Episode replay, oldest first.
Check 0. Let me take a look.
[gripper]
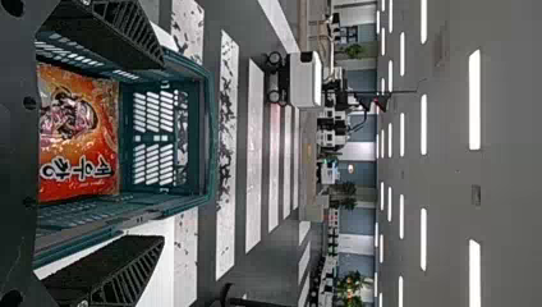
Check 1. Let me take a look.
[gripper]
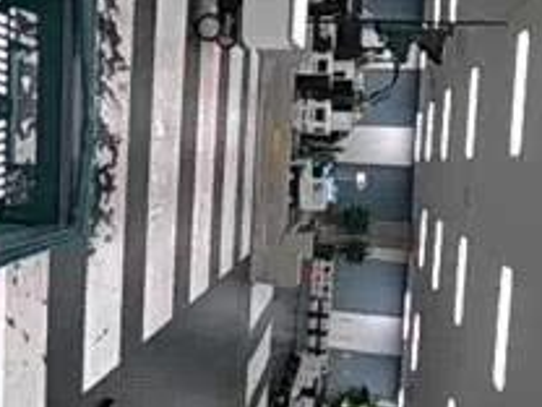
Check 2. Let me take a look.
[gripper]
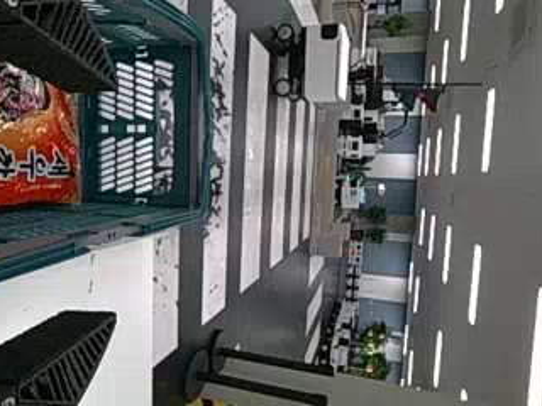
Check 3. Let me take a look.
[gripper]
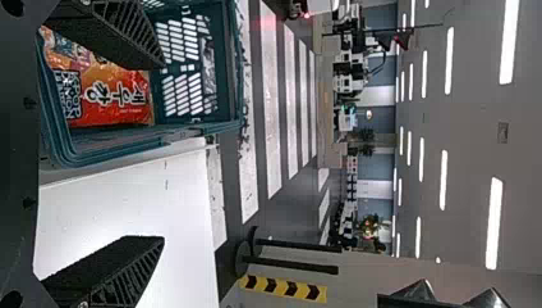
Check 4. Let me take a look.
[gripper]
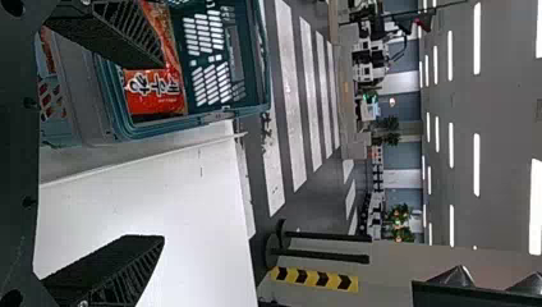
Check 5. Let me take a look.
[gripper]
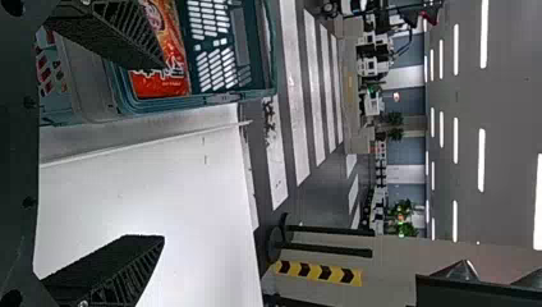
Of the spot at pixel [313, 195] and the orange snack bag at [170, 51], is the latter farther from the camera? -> no
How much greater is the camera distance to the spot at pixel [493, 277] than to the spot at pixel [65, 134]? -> 5.9 ft
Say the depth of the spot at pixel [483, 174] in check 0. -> 10.8 ft
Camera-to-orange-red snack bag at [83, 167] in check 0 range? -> 1.1 ft
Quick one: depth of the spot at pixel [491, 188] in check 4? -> 15.4 ft
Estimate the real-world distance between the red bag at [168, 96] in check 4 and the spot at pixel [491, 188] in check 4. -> 19.2 ft
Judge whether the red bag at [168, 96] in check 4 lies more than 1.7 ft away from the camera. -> no
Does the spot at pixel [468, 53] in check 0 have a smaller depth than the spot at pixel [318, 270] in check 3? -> no
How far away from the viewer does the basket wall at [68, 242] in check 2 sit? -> 0.8 ft
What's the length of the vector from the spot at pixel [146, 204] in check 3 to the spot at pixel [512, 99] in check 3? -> 13.2 ft
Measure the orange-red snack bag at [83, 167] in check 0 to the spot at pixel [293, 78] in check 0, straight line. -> 12.2 ft
